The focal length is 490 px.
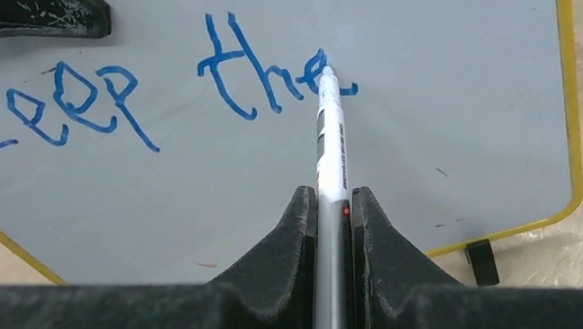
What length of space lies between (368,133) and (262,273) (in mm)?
147

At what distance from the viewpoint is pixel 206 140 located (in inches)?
9.01

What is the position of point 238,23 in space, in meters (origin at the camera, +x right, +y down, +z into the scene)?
(-0.020, -0.055, 0.191)

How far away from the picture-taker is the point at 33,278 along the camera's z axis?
43.0cm

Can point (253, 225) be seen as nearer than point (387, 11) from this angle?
No

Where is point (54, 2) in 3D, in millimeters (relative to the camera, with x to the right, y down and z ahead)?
(-82, -57, 177)

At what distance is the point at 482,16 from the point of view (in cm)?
18.4

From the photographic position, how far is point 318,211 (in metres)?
0.136

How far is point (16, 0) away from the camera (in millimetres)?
176

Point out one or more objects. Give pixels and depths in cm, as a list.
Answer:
- white-barrelled marker [330,162]: 15.6 cm

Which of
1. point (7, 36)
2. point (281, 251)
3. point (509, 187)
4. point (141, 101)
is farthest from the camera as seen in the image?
point (509, 187)

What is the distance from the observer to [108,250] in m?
0.278

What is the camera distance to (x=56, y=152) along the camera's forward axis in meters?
0.237

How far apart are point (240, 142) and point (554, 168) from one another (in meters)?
0.155

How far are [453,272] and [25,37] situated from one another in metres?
0.248

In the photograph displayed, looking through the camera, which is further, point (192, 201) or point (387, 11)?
point (192, 201)

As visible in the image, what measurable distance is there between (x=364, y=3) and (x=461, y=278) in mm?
180

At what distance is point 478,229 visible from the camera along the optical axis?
0.263m
